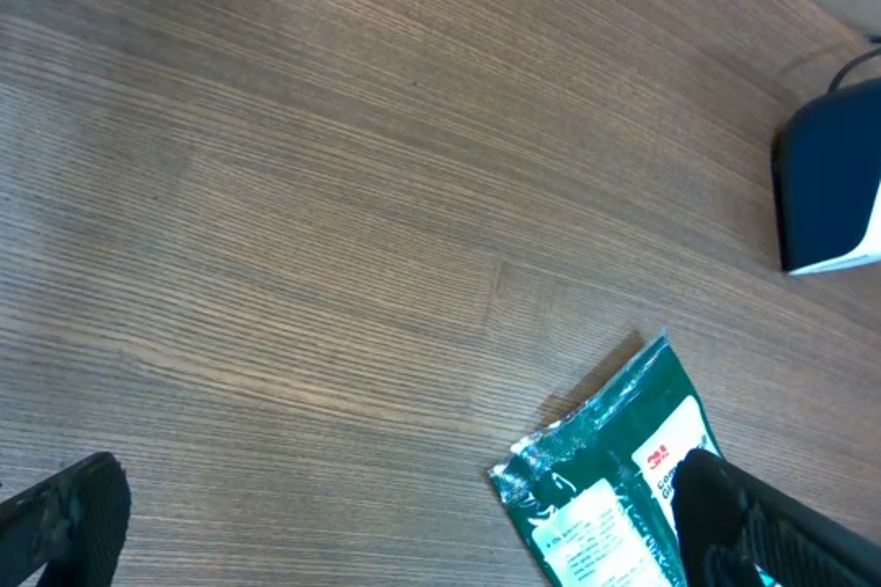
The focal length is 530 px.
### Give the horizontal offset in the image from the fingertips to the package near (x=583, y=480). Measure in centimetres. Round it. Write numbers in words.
ten centimetres to the right

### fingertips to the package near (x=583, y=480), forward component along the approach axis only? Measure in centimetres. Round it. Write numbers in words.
fourteen centimetres

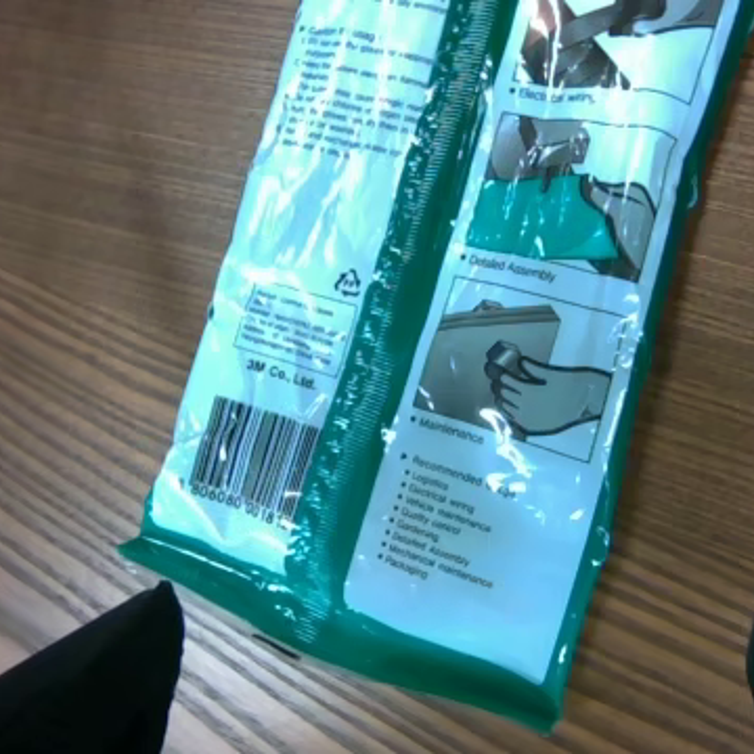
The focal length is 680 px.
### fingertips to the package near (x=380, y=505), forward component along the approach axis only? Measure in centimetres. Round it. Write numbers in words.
nine centimetres

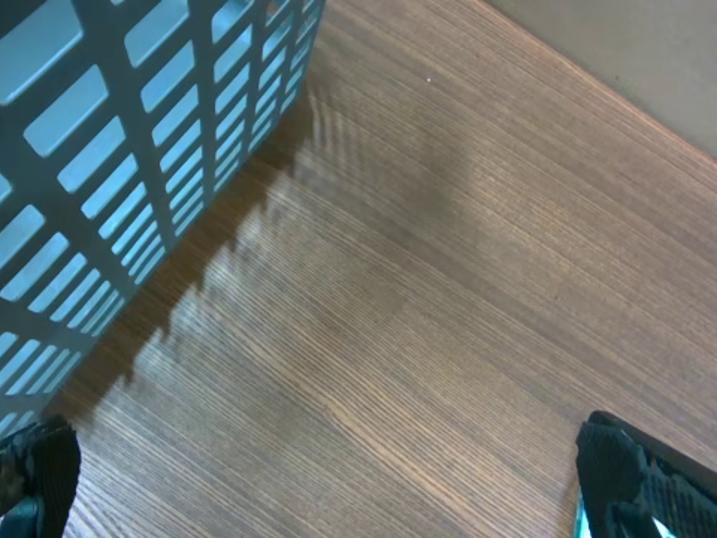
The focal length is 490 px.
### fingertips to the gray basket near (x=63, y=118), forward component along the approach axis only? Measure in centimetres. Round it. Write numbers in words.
six centimetres

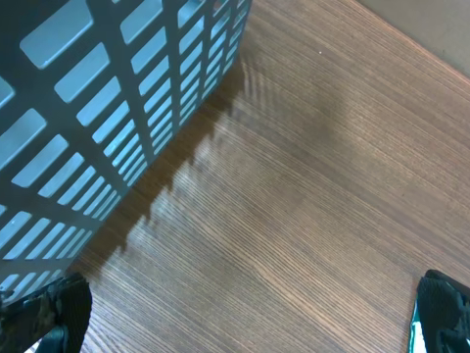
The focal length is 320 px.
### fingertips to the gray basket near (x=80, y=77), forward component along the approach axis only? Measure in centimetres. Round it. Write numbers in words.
six centimetres

